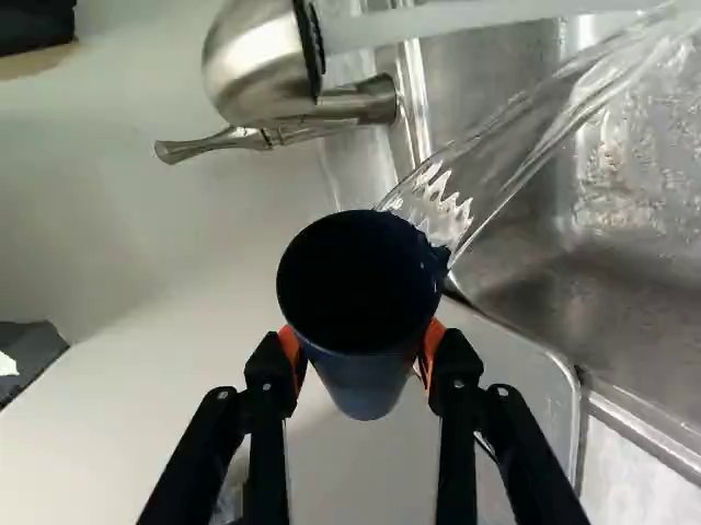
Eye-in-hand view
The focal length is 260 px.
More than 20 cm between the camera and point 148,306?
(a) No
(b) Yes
(b)

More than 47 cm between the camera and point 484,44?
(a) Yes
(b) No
(b)

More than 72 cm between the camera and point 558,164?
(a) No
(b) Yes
(a)

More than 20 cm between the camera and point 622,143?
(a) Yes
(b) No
(a)

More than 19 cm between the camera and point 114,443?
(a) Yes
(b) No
(a)

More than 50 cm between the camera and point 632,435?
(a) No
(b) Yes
(a)

